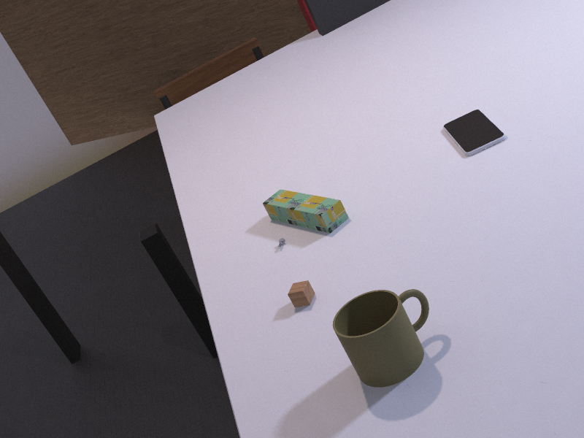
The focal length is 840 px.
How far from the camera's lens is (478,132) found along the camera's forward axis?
1511mm

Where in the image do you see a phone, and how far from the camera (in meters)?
[474, 132], 1.519 meters

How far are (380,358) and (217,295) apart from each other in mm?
480

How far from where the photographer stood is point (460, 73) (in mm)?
1806

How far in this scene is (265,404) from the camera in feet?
3.69

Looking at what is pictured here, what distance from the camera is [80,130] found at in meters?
6.31

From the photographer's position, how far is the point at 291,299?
4.237 ft

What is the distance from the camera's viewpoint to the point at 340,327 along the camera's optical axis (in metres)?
1.08

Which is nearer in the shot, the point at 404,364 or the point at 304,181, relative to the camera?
the point at 404,364

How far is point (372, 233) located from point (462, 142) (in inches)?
10.27

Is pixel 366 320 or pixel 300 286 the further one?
pixel 300 286

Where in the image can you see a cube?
(301, 293)

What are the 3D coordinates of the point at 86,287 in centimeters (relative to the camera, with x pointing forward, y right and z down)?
(404.4, -98.5, 33.1)

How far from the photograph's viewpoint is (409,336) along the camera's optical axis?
1.04 meters

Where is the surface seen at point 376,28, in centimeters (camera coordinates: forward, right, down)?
(235.8, 23.6, -53.3)

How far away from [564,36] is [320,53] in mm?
820

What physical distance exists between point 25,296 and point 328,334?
7.770 ft

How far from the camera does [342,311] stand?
108.3 cm

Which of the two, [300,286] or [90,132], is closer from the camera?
[300,286]
